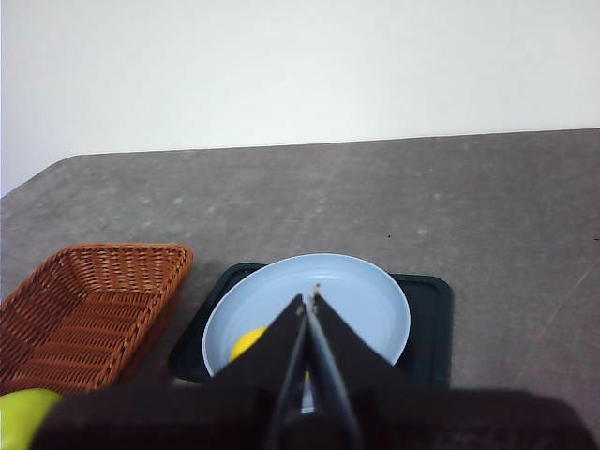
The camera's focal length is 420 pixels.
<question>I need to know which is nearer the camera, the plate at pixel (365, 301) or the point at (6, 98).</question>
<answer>the plate at pixel (365, 301)</answer>
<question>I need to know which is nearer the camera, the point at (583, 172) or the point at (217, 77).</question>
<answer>the point at (583, 172)</answer>
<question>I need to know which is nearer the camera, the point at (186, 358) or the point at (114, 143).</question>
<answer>the point at (186, 358)</answer>
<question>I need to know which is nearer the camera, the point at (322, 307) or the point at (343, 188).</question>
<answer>the point at (322, 307)</answer>
